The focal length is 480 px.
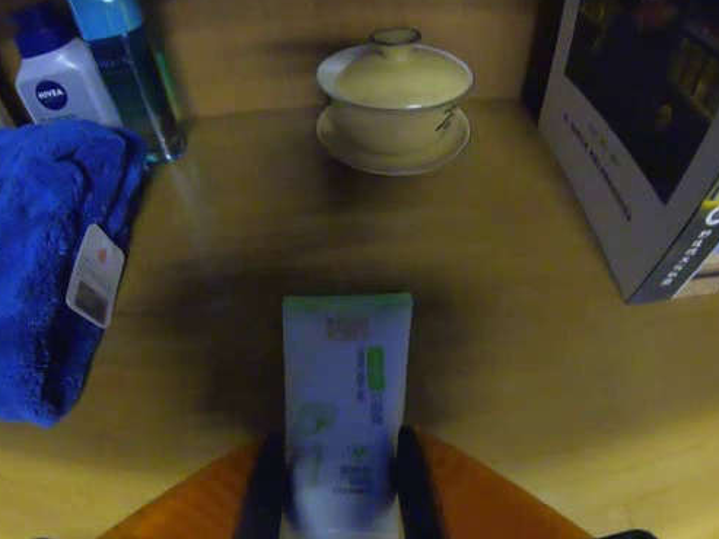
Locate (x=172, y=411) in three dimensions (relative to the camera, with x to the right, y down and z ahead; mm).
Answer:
(-82, 73, 191)

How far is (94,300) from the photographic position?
0.668ft

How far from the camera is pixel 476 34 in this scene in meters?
0.29

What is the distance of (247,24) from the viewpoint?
0.27m

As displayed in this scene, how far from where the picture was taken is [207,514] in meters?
0.10

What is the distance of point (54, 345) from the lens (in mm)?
171

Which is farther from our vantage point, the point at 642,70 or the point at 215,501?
the point at 642,70

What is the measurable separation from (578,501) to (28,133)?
1.159ft

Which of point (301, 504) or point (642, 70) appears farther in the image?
point (642, 70)

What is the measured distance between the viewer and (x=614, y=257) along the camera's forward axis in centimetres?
23.1

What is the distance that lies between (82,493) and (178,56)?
311 mm

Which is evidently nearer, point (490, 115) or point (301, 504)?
point (301, 504)

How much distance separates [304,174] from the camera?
289 millimetres

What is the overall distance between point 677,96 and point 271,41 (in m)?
0.25

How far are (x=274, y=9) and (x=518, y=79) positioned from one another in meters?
0.19

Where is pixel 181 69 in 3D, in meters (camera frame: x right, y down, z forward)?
(-0.125, -0.163, 0.294)

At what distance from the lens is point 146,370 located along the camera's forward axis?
204mm

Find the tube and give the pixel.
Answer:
(346, 396)
